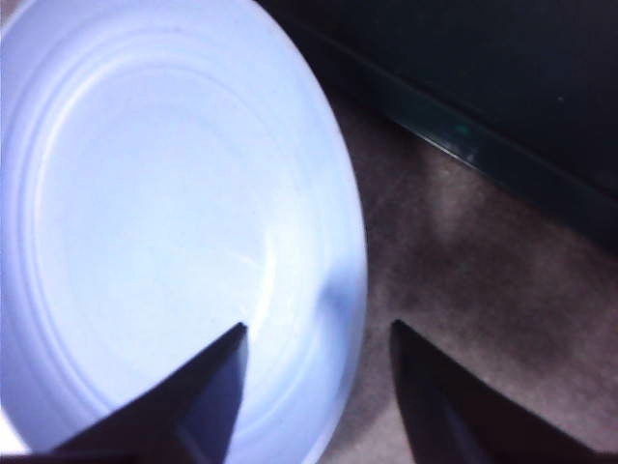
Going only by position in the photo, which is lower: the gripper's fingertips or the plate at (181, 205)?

the gripper's fingertips

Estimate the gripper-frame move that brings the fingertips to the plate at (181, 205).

51 mm left, then 23 mm up, then 48 mm forward

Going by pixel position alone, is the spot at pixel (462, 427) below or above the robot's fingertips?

below

